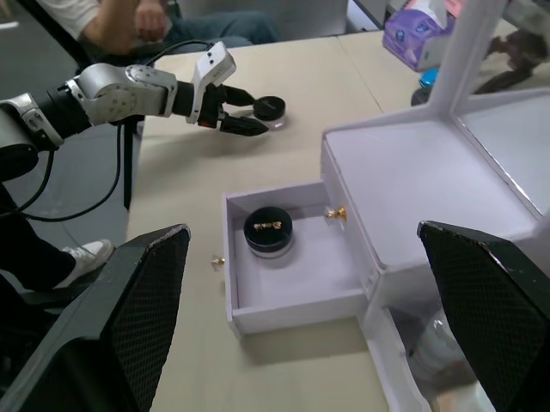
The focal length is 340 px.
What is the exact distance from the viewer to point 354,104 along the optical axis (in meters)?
0.561

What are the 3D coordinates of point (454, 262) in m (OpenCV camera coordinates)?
(0.046, 0.015, 0.086)

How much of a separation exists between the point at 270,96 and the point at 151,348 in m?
0.508

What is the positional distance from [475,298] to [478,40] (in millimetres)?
277

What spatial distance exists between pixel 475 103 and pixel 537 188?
0.116 metres

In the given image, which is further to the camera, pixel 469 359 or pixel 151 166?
pixel 151 166

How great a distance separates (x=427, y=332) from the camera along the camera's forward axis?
246 millimetres

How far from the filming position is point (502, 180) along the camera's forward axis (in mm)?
276

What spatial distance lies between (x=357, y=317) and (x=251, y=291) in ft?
0.350

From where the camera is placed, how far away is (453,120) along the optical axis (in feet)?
1.074

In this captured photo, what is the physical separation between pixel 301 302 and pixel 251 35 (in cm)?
90.1

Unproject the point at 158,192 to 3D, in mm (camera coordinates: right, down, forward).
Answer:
(-158, -13, 451)

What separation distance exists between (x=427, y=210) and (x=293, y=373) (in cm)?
18.4

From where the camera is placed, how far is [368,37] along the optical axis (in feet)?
2.332

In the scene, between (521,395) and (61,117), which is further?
(61,117)

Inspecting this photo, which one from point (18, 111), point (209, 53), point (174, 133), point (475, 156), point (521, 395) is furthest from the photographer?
point (174, 133)

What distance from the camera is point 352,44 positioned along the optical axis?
0.695 m

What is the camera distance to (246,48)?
2.320ft

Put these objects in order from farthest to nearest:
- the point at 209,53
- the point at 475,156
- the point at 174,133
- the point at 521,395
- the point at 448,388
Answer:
1. the point at 174,133
2. the point at 209,53
3. the point at 475,156
4. the point at 448,388
5. the point at 521,395

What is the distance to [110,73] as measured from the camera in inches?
15.53

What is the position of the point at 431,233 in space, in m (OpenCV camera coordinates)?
(0.046, 0.009, 0.099)

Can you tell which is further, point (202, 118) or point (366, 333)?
point (202, 118)

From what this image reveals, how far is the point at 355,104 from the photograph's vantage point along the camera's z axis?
56.1cm
